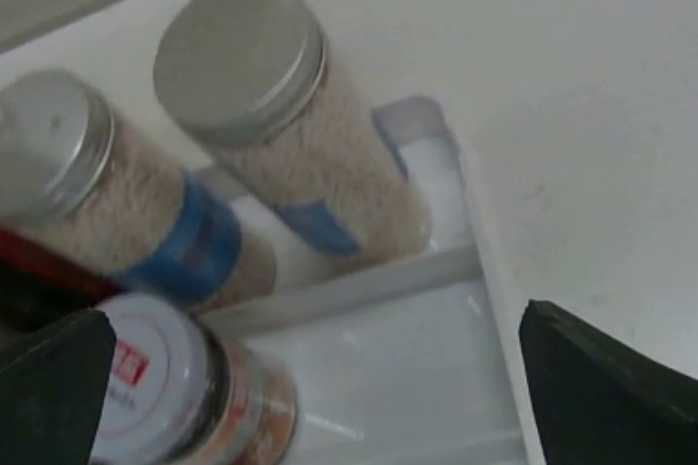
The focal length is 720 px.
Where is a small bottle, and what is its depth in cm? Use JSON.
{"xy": [53, 163], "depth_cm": 23.8}
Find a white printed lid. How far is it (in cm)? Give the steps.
Location: (159, 382)
Edges: (149, 464), (155, 298)
Size in the image = √((155 − 149)² + (464 − 298)²) = 166 px
True size ≈ 5.9 cm
Distance from the camera = focal length × true size / size in the image = 720 × 5.9 / 166 = 25.6 cm
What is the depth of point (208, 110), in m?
0.22
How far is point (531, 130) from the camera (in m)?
0.35
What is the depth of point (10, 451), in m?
0.10
